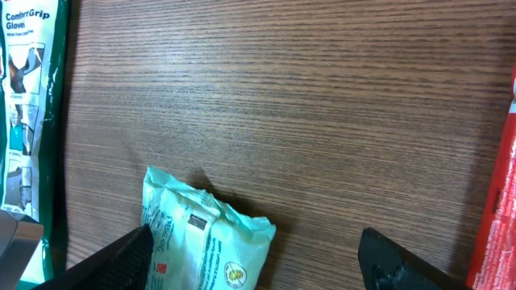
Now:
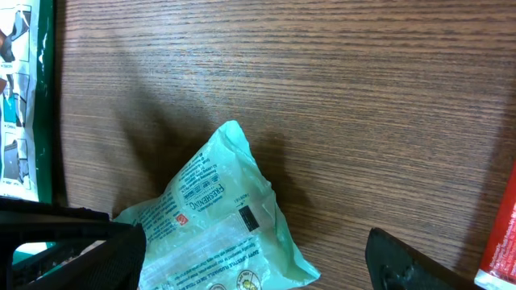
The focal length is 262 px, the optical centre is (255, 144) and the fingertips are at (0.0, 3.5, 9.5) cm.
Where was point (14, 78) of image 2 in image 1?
[24, 109]
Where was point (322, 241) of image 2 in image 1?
[315, 269]
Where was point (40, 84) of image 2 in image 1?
[48, 114]
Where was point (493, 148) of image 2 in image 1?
[468, 183]
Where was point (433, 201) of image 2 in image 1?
[417, 232]
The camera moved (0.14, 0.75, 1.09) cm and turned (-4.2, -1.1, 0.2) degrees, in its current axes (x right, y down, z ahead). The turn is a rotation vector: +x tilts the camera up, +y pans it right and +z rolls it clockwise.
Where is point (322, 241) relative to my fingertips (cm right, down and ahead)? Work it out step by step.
In image 1: (315, 269)
Lens distortion: small
Without the rotation = (315, 269) rotated by (4.2, 1.1, -0.2) degrees = (319, 246)
Parallax in y = 246 − 241 = 5 px, too small to triangulate
Estimated depth ≈ 13.7 cm
Right of the camera = (x − centre x) × depth ÷ focal length = (322 − 255) × 13.7 ÷ 262 = 3.5 cm
Down from the camera = (y − centre y) × depth ÷ focal length = (241 − 144) × 13.7 ÷ 262 = 5.1 cm
From the fingertips = (right, down, depth) − fingertips = (3.5, 5.1, 13.7) − (0.0, 3.5, 9.5) = (3.5, 1.6, 4.2) cm
Would the fingertips close on that exact spot? no
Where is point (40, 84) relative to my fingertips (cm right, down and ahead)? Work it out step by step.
In image 1: (48, 114)
Lens distortion: small
Without the rotation = (48, 114) rotated by (4.2, 1.1, -0.2) degrees = (54, 96)
Parallax in x = 54 − 40 = 14 px
Pixels from centre = 54 − 255 = -201 px
Depth = (focal length × move right − pixels from centre × move ahead) ÷ parallax = (262 × 0.14 − (-201) × 1.09) ÷ 14 = (36.68 − (-219.09)) ÷ 14 = 255.77 ÷ 14 = 18.3 cm
Right of the camera ≈ -15.2 cm
Down from the camera ≈ -4.3 cm
From the fingertips = (right, down, depth) − fingertips = (-15.2, -4.3, 18.3) − (0.0, 3.5, 9.5) = (-15.2, -7.8, 8.8) cm
Would the fingertips close on that exact spot? no
